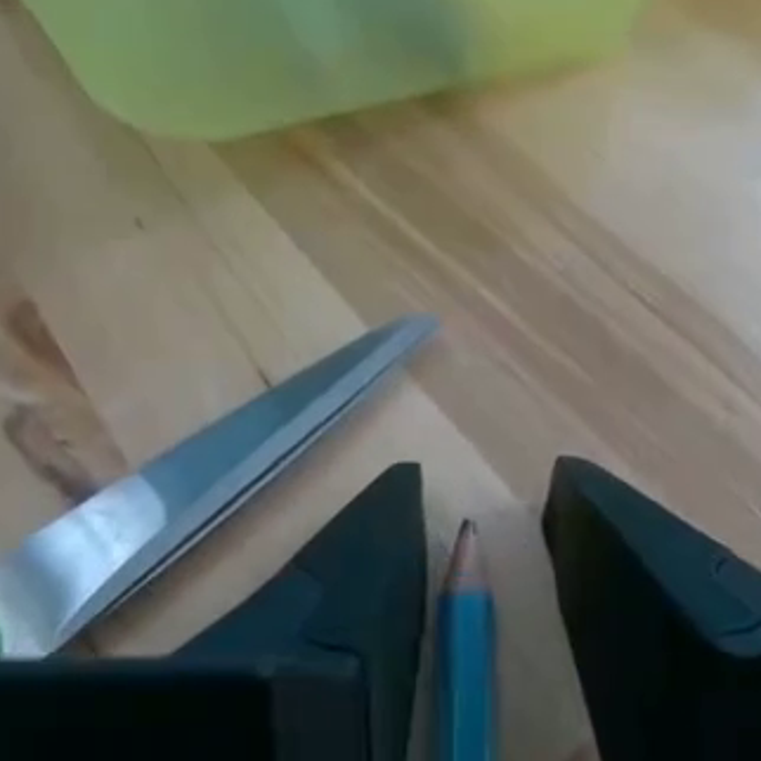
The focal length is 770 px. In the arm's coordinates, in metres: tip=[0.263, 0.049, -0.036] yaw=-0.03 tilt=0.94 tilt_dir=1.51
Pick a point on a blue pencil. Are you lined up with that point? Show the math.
Blue pencil: pixel (462, 641)
Going straight down, the gripper lands at: (485, 493)
Error right in the picture ~ -0.005 m
Error up in the picture ~ -0.023 m
Picture right, in the arm's axes = (cos(yaw), sin(yaw)) = (cos(-0.03), sin(-0.03)) = (1.000, -0.030)
Picture up, in the arm's axes = (-sin(yaw), cos(yaw)) = (0.030, 1.000)
Move = error right * picture right + error up * picture up = -0.005 * (1.000, -0.030) + (-0.023) * (0.030, 1.000) = (-0.006, -0.023) m
Target = tip + move = (0.263, 0.049) + (-0.006, -0.023) = (0.257, 0.026) m
Distance to move = sqrt((-0.006)**2 + (-0.023)**2) = 0.024 m
Lined up (within 0.02 m)? 0.024 >= 0.02, so no
